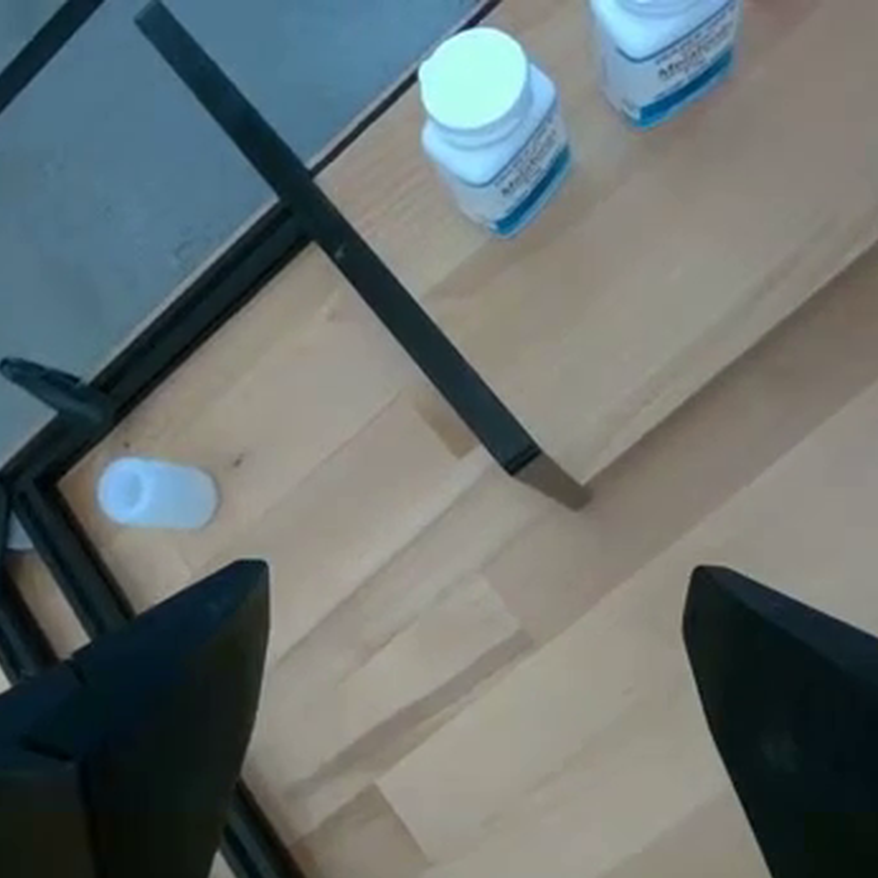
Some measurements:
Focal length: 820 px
left or right of the jaws: the white bottle at (666, 39)
a. left
b. right
b
Give me the fingertip distance to the white cap at (475, 72).
a. 484 mm
b. 241 mm
b
Compared with the jaws, is the small whitish medicine bottle at (491, 135) on the left or the right?
a. right
b. left
a
Project the fingertip-to-small whitish medicine bottle at (491, 135) vector onto the approach axis: how long is it?
a. 223 mm
b. 474 mm
c. 105 mm
d. 49 mm
a
How much up-down offset separates the white bottle at (666, 39) from the TCP's approach line in the tool frame?
a. down by 100 mm
b. up by 100 mm
b
In the approach direction, what's the distance between the fingertips and the white bottle at (666, 39)?
a. 846 mm
b. 1593 mm
c. 238 mm
d. 449 mm
c
